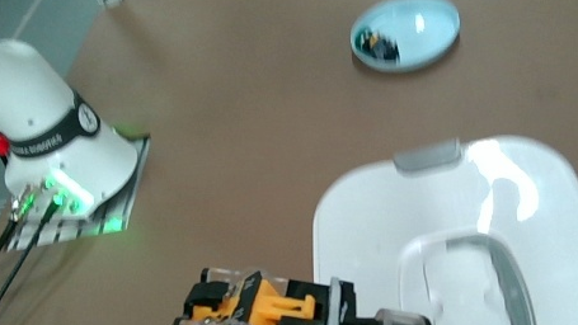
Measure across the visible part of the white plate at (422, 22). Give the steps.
Physical size ≈ 18.2 cm
Edge pixels: (351, 33), (457, 33)
Size in the image = 457 − 351 = 106 px
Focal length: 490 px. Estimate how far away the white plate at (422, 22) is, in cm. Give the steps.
Distance = focal length × physical size / size in the image = 490 × 18.2 / 106 = 84.1 cm
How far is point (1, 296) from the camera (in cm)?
72.6
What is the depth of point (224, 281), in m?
0.132
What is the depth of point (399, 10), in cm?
87.8
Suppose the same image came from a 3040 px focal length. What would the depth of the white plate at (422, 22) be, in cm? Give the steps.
Distance = focal length × physical size / size in the image = 3040 × 18.2 / 106 = 522.0 cm
